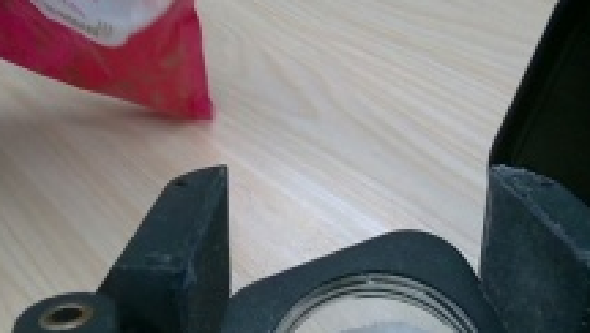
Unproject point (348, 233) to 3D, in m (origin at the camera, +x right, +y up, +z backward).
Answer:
(0.025, -0.031, -0.271)

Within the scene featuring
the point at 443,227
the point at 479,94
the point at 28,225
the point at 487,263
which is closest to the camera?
the point at 487,263

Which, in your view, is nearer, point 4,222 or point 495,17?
point 4,222

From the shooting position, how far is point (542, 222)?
0.264 feet

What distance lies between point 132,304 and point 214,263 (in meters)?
0.018

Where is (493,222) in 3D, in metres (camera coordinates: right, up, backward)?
(0.033, -0.009, -0.096)

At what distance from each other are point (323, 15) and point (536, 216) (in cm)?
32.1

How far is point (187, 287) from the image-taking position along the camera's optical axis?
7.2 centimetres

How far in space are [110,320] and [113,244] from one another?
0.221m

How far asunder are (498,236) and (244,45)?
0.972 feet

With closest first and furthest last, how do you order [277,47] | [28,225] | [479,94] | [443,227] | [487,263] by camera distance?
[487,263] < [443,227] < [28,225] < [479,94] < [277,47]

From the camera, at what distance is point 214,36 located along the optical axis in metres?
0.379

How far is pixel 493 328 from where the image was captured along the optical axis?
14.9 cm

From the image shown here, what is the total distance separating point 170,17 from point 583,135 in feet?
0.617

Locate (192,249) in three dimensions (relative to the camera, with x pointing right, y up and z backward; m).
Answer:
(-0.013, -0.011, -0.075)

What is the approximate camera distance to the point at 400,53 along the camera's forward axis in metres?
0.354

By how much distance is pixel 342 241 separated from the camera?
269 mm

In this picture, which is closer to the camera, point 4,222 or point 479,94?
point 4,222

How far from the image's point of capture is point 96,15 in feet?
0.856

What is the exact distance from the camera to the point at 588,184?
0.435 feet

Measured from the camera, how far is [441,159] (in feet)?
0.971
